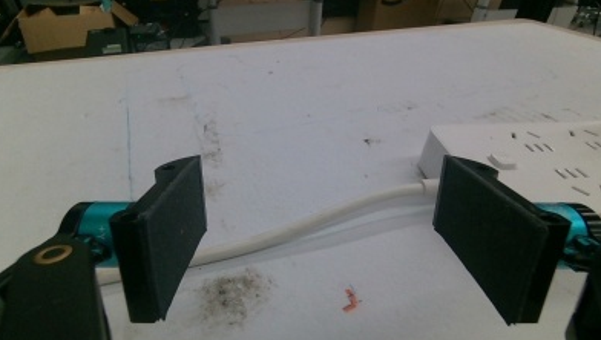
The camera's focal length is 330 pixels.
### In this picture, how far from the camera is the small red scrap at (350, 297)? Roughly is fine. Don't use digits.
fifteen centimetres

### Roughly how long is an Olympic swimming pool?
50 metres

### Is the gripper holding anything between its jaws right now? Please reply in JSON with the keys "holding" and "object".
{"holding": false, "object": null}

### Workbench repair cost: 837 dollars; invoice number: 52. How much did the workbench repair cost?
837 dollars

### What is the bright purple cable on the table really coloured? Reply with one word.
White

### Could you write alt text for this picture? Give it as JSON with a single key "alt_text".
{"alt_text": "Open black gripper jaws above a smudged pale tabletop, with a cable running across it and a cardboard box in the background."}

